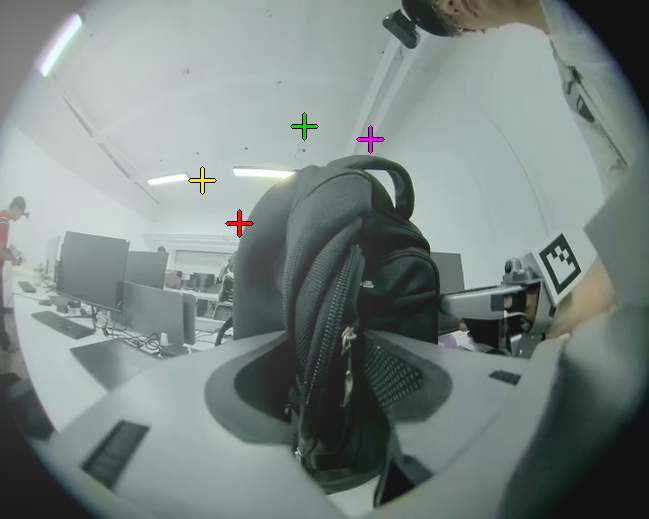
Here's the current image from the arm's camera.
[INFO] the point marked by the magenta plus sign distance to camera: 5 ft
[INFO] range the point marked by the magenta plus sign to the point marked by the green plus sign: 3 ft
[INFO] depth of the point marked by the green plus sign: 6 ft
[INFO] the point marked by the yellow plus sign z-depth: 8 ft
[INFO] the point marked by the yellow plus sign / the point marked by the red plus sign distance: 4 ft
